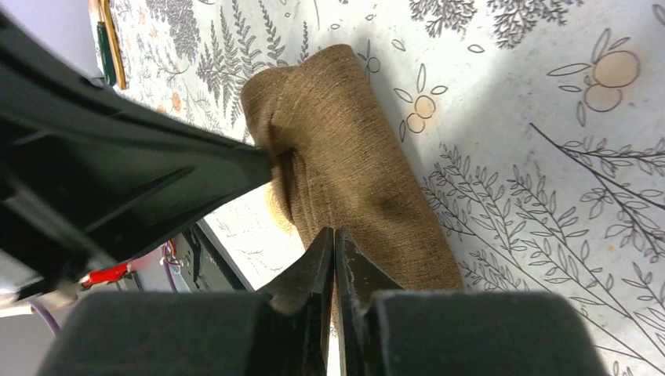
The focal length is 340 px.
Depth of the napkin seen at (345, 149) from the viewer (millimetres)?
roughly 145 mm

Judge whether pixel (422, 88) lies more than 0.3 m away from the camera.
no

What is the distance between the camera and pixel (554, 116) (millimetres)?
roughly 106 mm

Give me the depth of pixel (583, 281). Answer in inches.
roughly 4.4 in

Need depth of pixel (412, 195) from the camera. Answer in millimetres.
roughly 140 mm

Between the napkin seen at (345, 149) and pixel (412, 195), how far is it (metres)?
roughly 0.034 m

